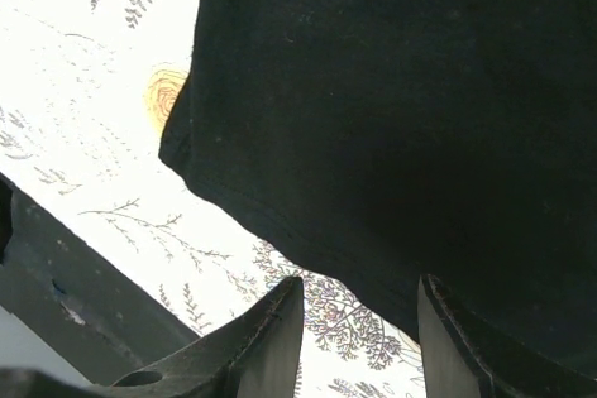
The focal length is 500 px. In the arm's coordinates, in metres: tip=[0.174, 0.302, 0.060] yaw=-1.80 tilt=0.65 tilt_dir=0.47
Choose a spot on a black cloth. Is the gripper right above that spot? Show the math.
Black cloth: pixel (511, 108)
Where the gripper would land: (405, 242)
Gap right in the image ≈ 0.034 m
Gap up in the image ≈ 0.051 m
Image right, in the arm's axes = (cos(yaw), sin(yaw)) = (cos(-1.80), sin(-1.80)) = (-0.227, -0.974)
Image up, in the arm's axes = (-sin(yaw), cos(yaw)) = (0.974, -0.227)
Move = gap right · image right + gap up · image up = 0.034 · (-0.227, -0.974) + 0.051 · (0.974, -0.227) = (0.042, -0.045) m
Target = tip + move = (0.174, 0.302) + (0.042, -0.045) = (0.216, 0.257) m
Distance to move = √(0.042² + (-0.045)²) = 0.062 m
Lined up (within 0.02 m)? 0.062 ≥ 0.02, so no
